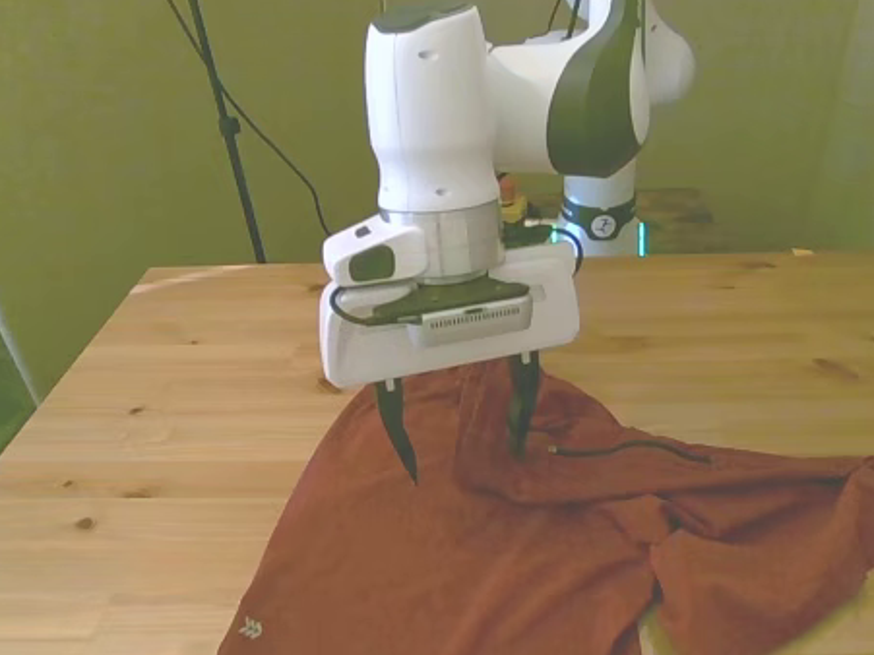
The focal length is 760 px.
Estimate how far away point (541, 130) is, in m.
0.536
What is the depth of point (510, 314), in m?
0.571
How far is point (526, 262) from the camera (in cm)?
56.1
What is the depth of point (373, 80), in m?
0.492
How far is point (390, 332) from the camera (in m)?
0.547
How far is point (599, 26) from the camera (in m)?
0.546
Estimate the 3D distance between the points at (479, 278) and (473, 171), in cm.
7.9
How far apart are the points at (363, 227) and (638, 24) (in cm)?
25.4
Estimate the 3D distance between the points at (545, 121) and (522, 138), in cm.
2.3
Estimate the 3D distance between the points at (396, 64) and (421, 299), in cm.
16.3
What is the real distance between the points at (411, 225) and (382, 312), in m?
0.072
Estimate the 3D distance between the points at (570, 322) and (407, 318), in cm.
12.9
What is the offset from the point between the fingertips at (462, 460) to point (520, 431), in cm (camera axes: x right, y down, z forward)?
4.7, -2.5, -0.6
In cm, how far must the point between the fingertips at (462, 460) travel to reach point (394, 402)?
8.7
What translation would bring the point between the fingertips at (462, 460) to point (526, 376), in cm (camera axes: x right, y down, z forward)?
5.1, -7.0, -2.0
